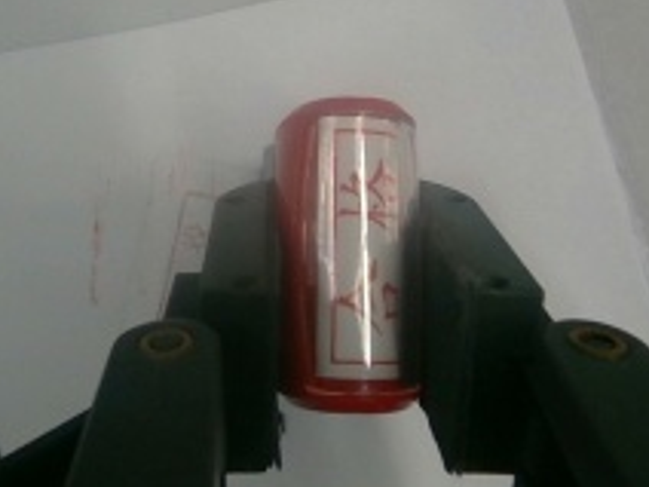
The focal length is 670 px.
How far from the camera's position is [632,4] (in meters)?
0.148

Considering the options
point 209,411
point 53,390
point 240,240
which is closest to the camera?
point 209,411

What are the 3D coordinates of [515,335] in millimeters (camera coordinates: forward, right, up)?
(77, 21, -10)

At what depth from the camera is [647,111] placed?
0.478 ft

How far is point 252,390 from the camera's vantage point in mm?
78

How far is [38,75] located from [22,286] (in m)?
0.043

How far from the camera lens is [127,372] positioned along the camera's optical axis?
66 millimetres

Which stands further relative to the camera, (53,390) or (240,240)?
(53,390)

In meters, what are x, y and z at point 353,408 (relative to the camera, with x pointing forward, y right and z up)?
(0.090, 0.004, -0.022)

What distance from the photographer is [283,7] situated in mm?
136

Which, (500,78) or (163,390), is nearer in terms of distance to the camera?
(163,390)

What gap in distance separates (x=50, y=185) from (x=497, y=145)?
0.089 m

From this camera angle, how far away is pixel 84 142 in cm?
12.8

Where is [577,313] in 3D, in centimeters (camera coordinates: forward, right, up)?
(13.4, 4.9, -1.3)

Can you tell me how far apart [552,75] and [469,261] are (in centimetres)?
7.6

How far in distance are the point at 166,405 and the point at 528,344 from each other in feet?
0.133

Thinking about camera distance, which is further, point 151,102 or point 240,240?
point 151,102

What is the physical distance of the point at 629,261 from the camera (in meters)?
0.137

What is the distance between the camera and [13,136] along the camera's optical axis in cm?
12.7

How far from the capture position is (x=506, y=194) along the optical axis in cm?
13.5

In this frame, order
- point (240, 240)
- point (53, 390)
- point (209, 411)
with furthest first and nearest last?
point (53, 390), point (240, 240), point (209, 411)

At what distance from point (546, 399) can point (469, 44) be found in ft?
0.296

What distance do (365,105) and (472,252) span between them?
2.8cm
